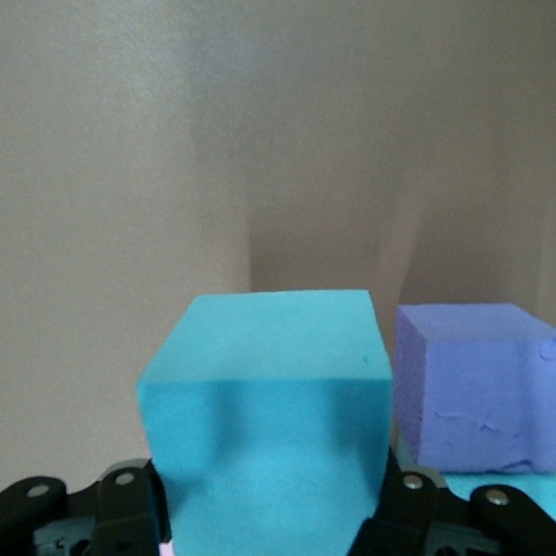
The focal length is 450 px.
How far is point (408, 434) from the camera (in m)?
0.20
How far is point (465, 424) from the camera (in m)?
0.18
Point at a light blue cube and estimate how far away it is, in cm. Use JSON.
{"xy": [265, 405], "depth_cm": 10.7}
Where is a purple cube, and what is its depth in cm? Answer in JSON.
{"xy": [478, 388], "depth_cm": 18.0}
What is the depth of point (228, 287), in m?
0.22
